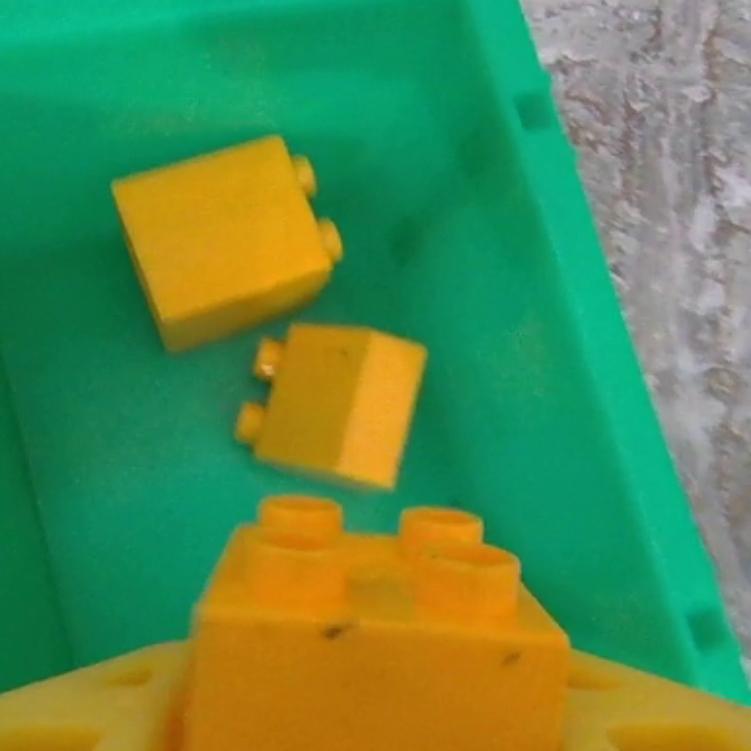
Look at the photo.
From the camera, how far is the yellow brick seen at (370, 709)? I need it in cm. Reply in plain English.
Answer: It's about 6.5 centimeters away.
